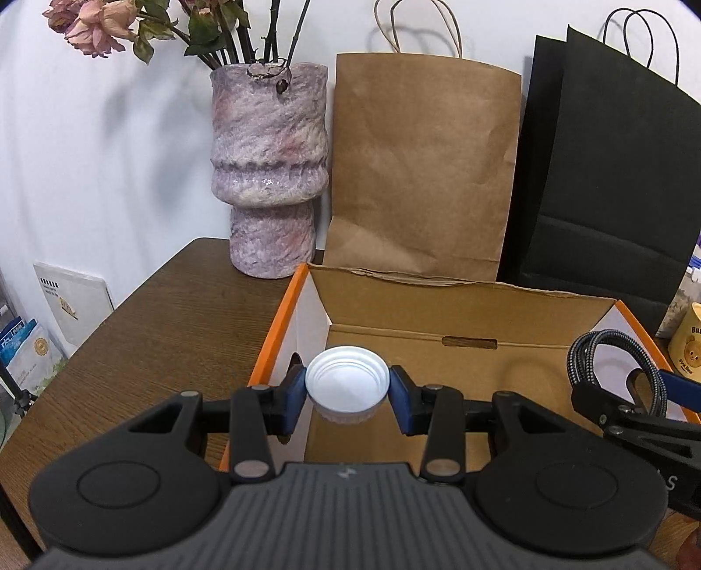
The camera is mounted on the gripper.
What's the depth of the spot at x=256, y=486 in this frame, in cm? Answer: 5.3 centimetres
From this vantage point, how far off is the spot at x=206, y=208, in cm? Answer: 47.1 centimetres
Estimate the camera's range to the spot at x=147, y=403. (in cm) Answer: 21.9 centimetres
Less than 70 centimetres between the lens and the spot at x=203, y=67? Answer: yes
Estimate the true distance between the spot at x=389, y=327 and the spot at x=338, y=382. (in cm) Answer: 16.7 centimetres
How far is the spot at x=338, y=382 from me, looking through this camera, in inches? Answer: 5.6 inches
